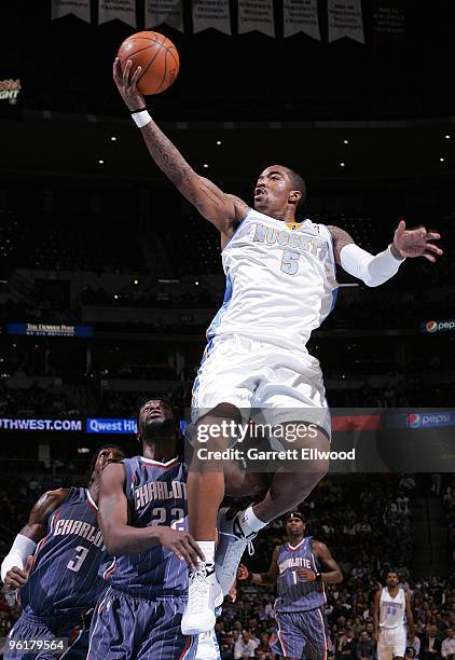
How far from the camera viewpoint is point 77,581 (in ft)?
19.8

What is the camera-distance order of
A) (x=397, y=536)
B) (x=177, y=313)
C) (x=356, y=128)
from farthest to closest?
(x=177, y=313), (x=356, y=128), (x=397, y=536)

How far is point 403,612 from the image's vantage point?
38.3ft

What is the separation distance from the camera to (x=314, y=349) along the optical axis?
2911 centimetres

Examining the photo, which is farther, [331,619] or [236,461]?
[331,619]

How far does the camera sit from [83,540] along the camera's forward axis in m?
6.04

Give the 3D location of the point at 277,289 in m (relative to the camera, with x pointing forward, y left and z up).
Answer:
(4.65, -0.25, 0.20)

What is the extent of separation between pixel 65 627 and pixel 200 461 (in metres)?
2.57

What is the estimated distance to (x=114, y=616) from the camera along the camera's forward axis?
4887 millimetres

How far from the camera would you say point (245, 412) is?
430 cm

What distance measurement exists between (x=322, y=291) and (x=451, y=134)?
22.1 metres

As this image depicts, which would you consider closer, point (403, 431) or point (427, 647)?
point (403, 431)

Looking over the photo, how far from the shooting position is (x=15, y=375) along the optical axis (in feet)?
90.9

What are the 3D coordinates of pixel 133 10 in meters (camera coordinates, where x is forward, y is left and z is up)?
(20.12, 2.07, 7.00)

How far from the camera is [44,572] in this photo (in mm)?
6070

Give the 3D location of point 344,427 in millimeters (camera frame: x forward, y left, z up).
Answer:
(5457, -695, -579)

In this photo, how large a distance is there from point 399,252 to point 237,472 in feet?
4.39

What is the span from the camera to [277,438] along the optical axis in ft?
14.3

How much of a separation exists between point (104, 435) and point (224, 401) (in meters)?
23.6

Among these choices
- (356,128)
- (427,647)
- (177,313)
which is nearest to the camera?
(427,647)

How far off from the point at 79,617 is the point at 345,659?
775 cm

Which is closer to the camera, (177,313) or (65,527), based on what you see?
(65,527)

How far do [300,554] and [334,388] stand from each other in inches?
699
